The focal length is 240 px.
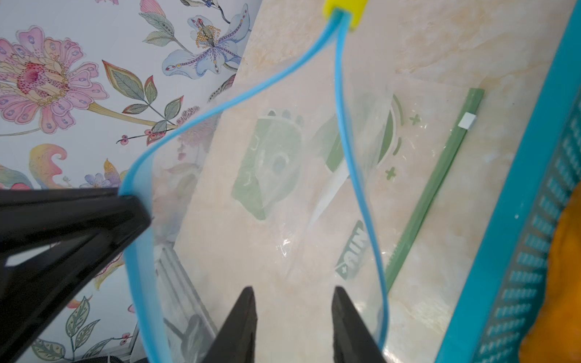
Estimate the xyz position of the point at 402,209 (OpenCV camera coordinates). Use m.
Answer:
(0.120, 0.027, 0.260)

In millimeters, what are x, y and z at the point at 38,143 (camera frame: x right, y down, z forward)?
(-428, -61, 423)

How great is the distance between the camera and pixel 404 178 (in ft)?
0.862

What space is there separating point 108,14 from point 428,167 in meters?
0.552

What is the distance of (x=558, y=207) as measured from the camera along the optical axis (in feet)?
0.493

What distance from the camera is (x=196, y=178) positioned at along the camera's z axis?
23.48 inches

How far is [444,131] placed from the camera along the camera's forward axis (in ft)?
0.794

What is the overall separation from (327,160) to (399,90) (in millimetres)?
118

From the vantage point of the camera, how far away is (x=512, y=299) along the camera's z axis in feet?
0.480

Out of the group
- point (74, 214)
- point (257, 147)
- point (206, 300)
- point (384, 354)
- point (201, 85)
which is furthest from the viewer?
point (201, 85)

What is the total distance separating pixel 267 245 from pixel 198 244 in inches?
8.45

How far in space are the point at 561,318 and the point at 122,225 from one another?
0.238 m

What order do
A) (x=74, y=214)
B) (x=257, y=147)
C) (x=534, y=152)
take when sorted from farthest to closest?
(x=257, y=147) → (x=534, y=152) → (x=74, y=214)

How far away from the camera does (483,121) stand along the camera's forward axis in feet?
0.726

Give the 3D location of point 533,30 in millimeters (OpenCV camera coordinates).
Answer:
(217, -125, 203)

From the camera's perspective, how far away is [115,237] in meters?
0.092

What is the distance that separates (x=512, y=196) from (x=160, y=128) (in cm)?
58.4

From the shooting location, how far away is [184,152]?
0.580 m

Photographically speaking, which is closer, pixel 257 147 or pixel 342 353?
pixel 342 353

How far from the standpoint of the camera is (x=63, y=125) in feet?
1.425

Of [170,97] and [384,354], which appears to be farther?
[170,97]

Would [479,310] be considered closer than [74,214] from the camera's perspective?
No

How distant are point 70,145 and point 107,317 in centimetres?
39.5
